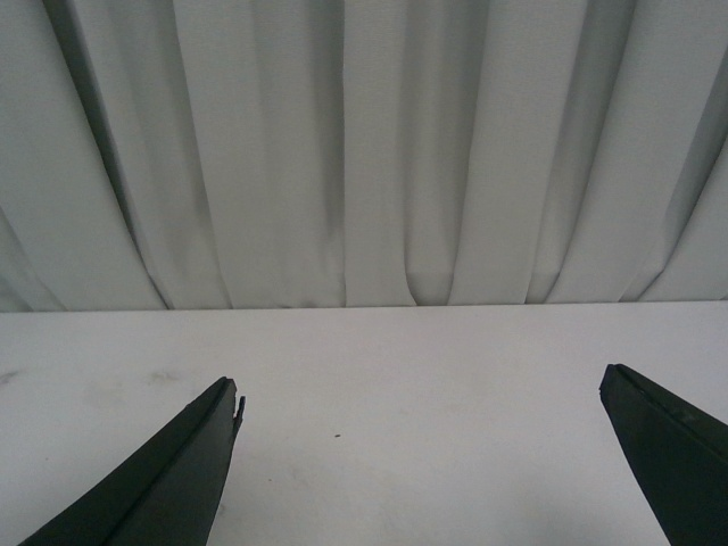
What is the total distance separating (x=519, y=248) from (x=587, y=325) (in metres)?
0.134

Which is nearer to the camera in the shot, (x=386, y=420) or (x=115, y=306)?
(x=386, y=420)

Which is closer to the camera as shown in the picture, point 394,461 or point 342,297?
point 394,461

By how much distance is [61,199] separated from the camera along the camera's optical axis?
0.469m

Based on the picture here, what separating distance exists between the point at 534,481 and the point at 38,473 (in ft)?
1.352

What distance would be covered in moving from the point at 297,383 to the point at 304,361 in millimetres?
35

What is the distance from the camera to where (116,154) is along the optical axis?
444mm

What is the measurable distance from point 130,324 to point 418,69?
44.3 centimetres

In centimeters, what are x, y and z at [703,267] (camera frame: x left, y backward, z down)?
(-40.1, -53.1, -1.3)

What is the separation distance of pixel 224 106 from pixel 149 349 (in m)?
0.285

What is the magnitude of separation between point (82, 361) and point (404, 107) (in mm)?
438

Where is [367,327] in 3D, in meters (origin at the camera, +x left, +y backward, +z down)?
(-0.004, -0.543, 0.058)

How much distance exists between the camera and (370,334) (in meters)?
0.530

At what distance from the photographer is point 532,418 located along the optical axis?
0.418 m

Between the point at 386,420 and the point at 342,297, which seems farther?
the point at 342,297

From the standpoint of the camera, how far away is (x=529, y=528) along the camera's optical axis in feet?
1.073

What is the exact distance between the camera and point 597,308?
1.852 ft

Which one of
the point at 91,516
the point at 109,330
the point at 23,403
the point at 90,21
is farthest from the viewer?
the point at 109,330

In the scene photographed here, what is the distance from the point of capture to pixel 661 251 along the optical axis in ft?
1.700

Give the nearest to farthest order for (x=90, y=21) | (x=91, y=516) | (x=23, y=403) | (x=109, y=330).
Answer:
(x=91, y=516) < (x=90, y=21) < (x=23, y=403) < (x=109, y=330)

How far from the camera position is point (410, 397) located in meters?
0.444

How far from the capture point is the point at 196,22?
370mm

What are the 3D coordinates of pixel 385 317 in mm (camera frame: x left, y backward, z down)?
(-25, -559, 48)
